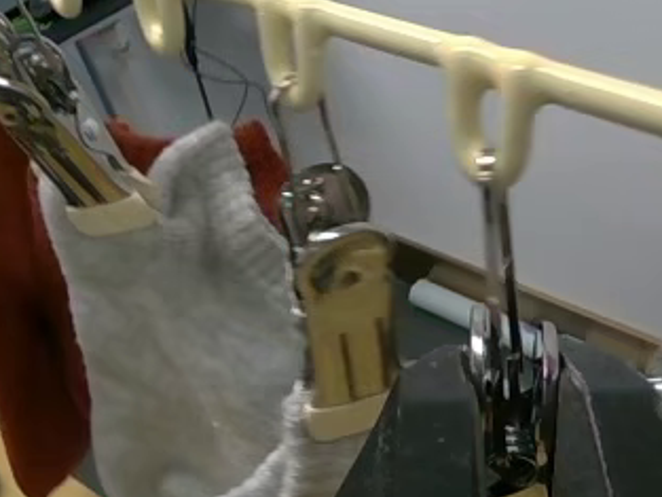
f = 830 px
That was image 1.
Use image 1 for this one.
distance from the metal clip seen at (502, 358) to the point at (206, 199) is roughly 0.135 m
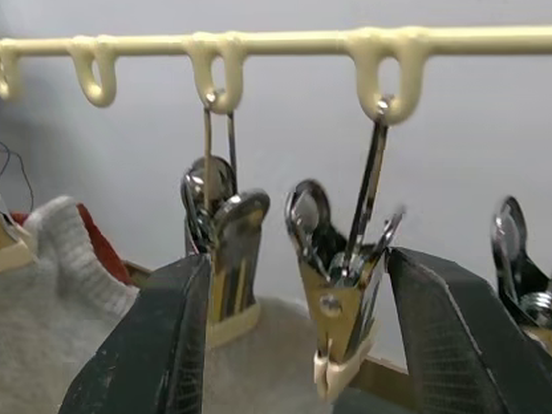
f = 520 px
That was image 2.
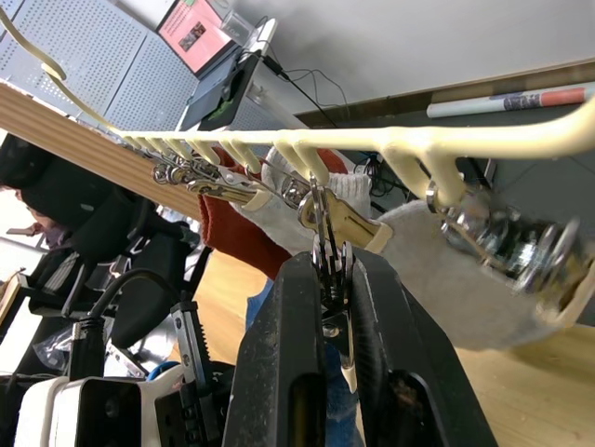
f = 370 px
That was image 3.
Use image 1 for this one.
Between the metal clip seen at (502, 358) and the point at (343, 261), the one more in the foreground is the metal clip seen at (502, 358).
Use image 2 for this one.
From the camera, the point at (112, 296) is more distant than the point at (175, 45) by 0.100 m.
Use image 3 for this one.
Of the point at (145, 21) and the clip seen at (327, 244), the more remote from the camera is the point at (145, 21).
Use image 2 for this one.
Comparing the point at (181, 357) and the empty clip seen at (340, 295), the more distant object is the empty clip seen at (340, 295).
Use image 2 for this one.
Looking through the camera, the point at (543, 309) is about 0.091 m away.
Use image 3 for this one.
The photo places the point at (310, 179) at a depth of 0.116 m.
